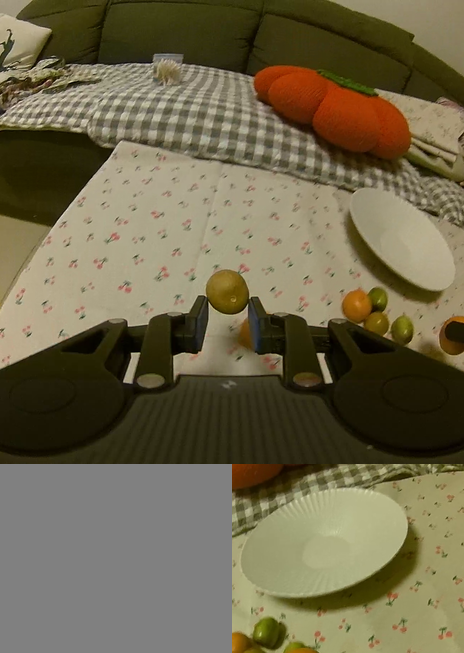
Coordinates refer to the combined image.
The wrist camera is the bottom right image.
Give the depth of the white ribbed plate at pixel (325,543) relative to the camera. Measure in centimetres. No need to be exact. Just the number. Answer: 34
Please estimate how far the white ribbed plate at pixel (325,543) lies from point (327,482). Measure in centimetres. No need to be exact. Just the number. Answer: 14
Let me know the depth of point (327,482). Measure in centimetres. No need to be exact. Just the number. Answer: 42
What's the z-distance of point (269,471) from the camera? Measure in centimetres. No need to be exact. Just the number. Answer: 40
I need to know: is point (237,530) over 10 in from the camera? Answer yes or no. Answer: yes
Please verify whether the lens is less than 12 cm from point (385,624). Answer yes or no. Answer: no
